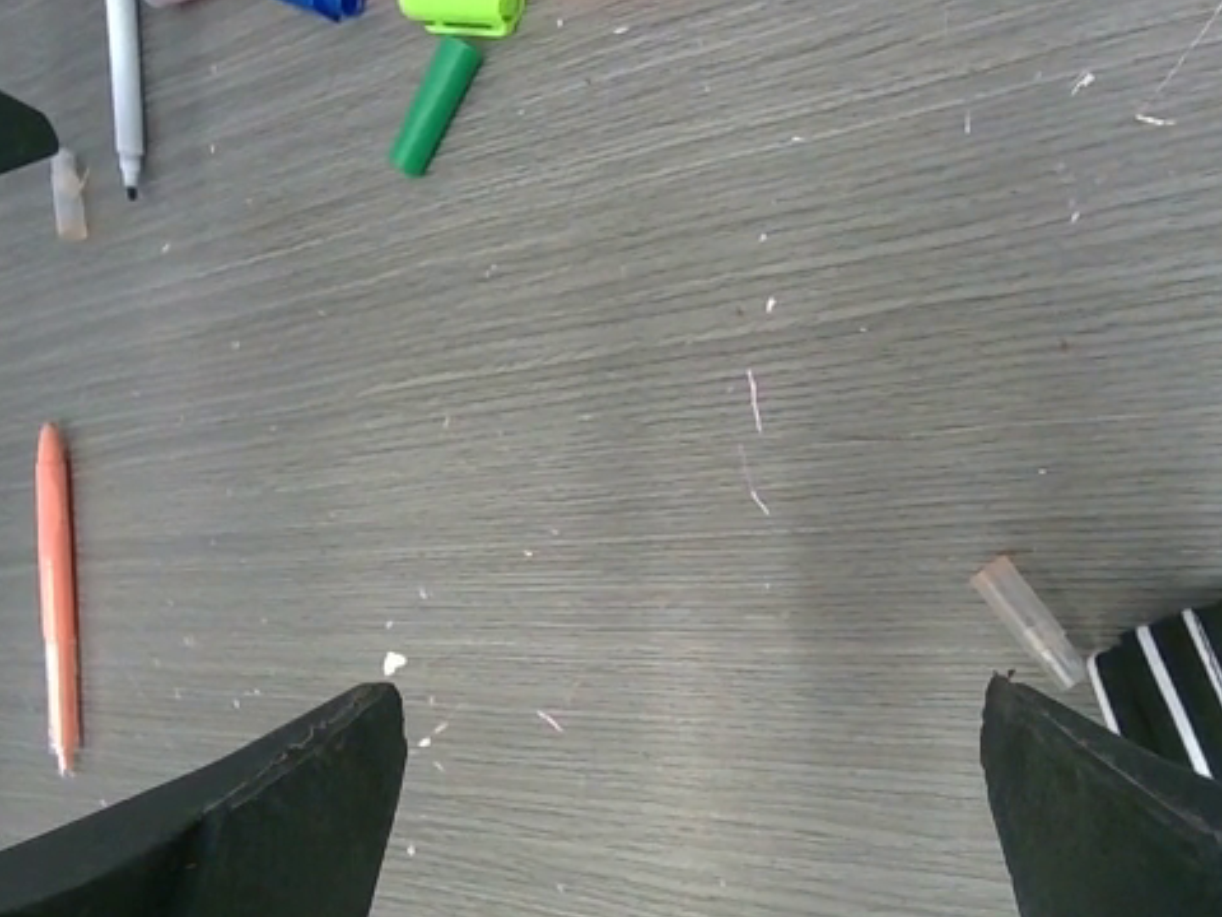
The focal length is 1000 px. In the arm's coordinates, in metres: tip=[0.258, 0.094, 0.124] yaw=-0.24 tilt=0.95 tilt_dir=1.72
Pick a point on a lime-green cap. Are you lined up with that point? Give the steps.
Lime-green cap: at (451, 6)
Spot straight below the gripper: (900, 640)
Gap right in the image ≈ -0.129 m
Gap up in the image ≈ 0.181 m
Image right, in the arm's axes = (cos(yaw), sin(yaw)) = (cos(-0.24), sin(-0.24)) = (0.971, -0.238)
Image up, in the arm's axes = (-sin(yaw), cos(yaw)) = (0.238, 0.971)
Move = gap right * image right + gap up * image up = -0.129 * (0.971, -0.238) + 0.181 * (0.238, 0.971) = (-0.082, 0.206) m
New position = tip + move = (0.258, 0.094) + (-0.082, 0.206) = (0.176, 0.300) m
Length of the move = sqrt((-0.082)^2 + 0.206^2) = 0.222 m
Lined up (within 0.02 m)? 0.222 >= 0.02, so no
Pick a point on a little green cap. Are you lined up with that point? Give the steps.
Little green cap: at (451, 67)
Spot straight below the gripper: (900, 640)
Gap right in the image ≈ -0.130 m
Gap up in the image ≈ 0.164 m
Image right, in the arm's axes = (cos(yaw), sin(yaw)) = (cos(-0.24), sin(-0.24)) = (0.971, -0.238)
Image up, in the arm's axes = (-sin(yaw), cos(yaw)) = (0.238, 0.971)
Move = gap right * image right + gap up * image up = -0.130 * (0.971, -0.238) + 0.164 * (0.238, 0.971) = (-0.087, 0.190) m
New position = tip + move = (0.258, 0.094) + (-0.087, 0.190) = (0.171, 0.284) m
Length of the move = sqrt((-0.087)^2 + 0.190^2) = 0.209 m
Lined up (within 0.02 m)? 0.209 >= 0.02, so no
